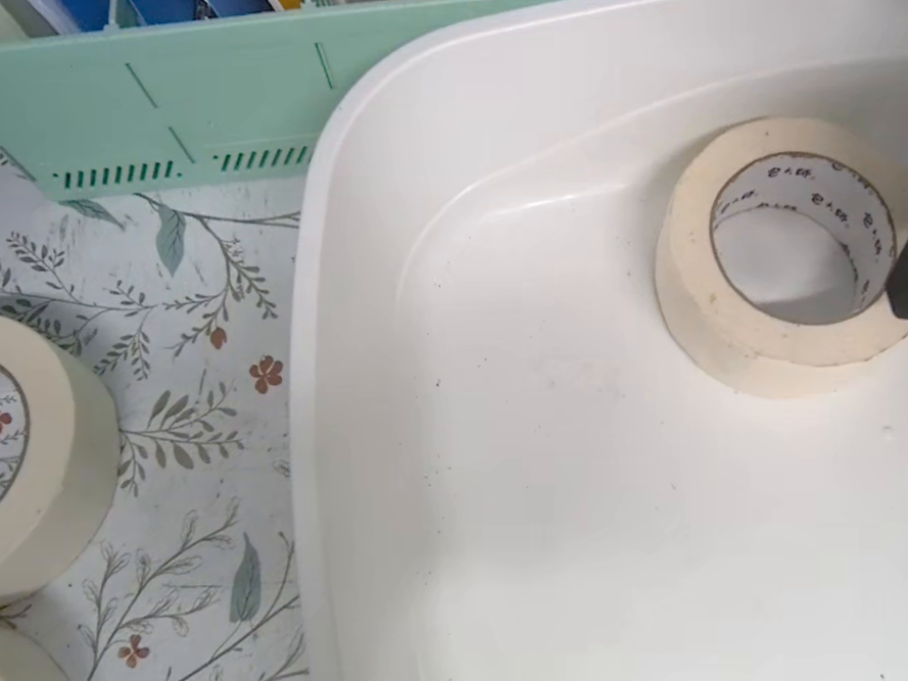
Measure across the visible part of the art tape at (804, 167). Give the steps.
Actual size ≈ 12.1 cm
Edges: (778, 396), (796, 120)
Size in pixels = √((796 - 778)² + (396 - 120)²) = 277 px
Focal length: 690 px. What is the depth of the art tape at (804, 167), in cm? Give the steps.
Distance from the camera = focal length · actual size / size in pixels = 690 · 12.1 / 277 = 30.1 cm
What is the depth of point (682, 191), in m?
0.306
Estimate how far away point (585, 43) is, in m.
0.283
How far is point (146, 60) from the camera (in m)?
0.286
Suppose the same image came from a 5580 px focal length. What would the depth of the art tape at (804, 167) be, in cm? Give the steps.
Distance from the camera = focal length · actual size / size in pixels = 5580 · 12.1 / 277 = 243.7 cm
